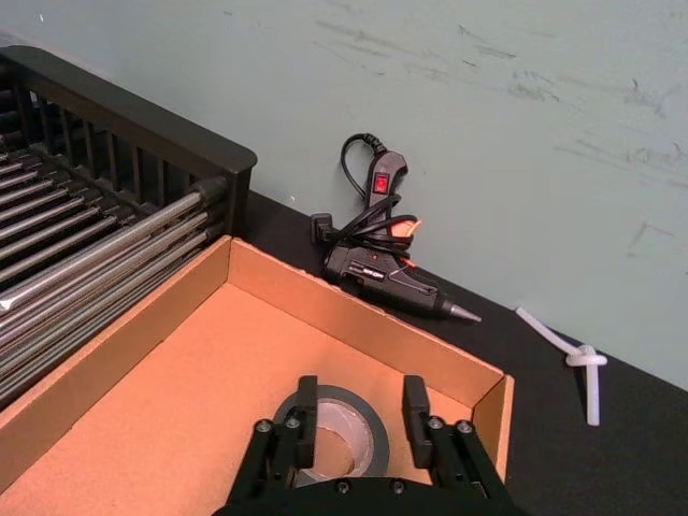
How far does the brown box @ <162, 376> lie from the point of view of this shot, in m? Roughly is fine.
roughly 0.24 m
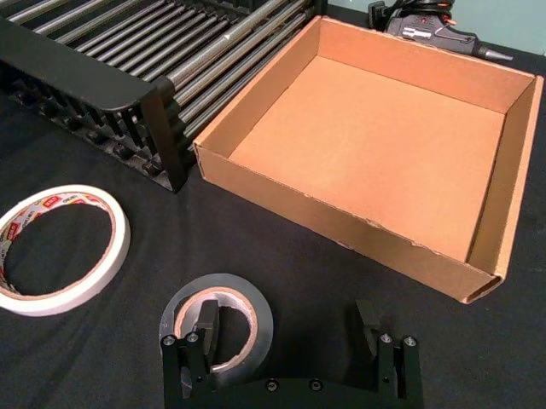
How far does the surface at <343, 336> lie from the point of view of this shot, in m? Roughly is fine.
roughly 0.19 m
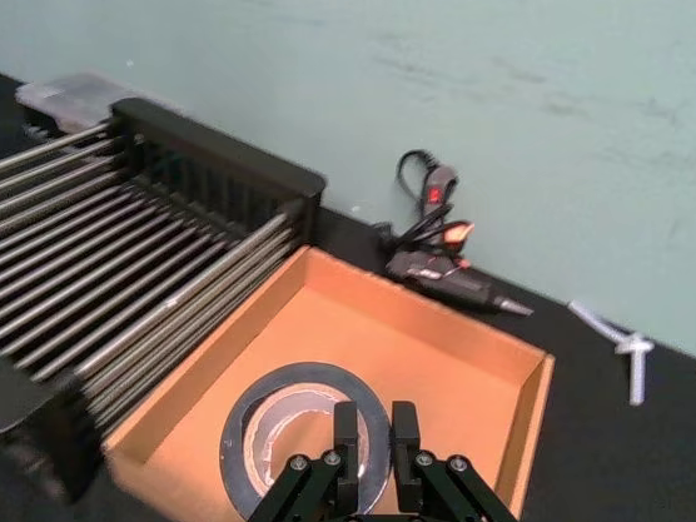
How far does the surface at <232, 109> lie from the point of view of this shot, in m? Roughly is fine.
roughly 0.51 m
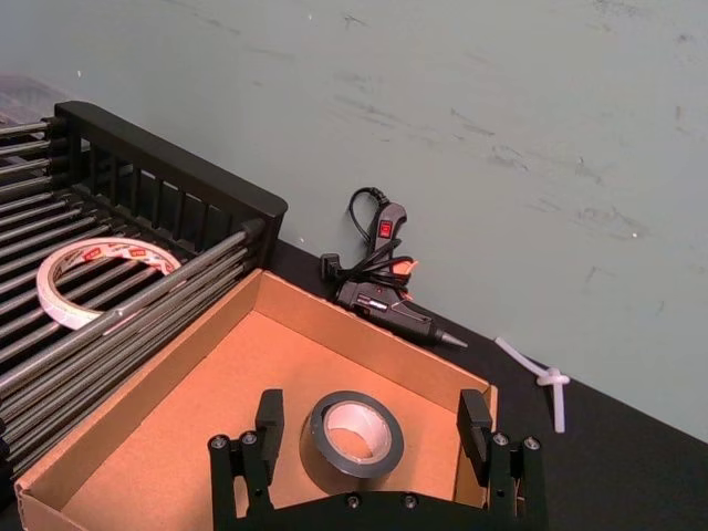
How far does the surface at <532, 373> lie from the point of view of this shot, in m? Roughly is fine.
roughly 0.41 m
